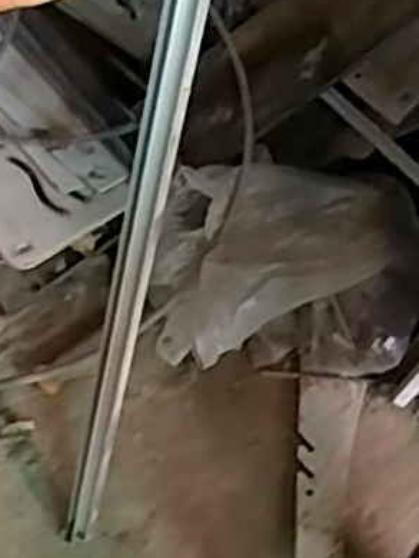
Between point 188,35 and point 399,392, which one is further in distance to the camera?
point 399,392

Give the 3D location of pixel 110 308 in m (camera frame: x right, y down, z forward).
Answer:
(-0.058, 0.018, 0.515)

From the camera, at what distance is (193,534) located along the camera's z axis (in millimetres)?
655

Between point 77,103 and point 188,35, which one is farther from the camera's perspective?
point 77,103

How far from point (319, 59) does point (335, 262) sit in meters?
0.155

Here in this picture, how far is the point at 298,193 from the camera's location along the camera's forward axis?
2.168 ft

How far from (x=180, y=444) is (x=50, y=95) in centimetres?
30.7

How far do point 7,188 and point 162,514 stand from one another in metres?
0.276

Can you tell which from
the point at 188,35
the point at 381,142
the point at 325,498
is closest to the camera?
the point at 188,35

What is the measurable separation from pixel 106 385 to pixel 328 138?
0.320m

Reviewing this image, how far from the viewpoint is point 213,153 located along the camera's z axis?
70.3cm

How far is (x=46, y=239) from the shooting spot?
2.116 feet

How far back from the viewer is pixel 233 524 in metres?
0.658

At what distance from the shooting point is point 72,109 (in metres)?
0.722

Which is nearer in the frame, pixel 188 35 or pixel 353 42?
pixel 188 35

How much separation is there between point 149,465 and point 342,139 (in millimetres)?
317

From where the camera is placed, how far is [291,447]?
0.685 m

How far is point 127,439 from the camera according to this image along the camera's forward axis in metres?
0.693

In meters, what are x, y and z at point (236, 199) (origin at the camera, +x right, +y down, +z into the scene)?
(0.021, -0.060, 0.664)

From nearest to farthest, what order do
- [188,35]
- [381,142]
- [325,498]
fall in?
[188,35] < [325,498] < [381,142]

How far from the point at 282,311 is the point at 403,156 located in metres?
0.176

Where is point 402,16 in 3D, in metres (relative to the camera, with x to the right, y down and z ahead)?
(0.147, -0.199, 0.673)

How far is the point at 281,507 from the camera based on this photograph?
0.663 meters
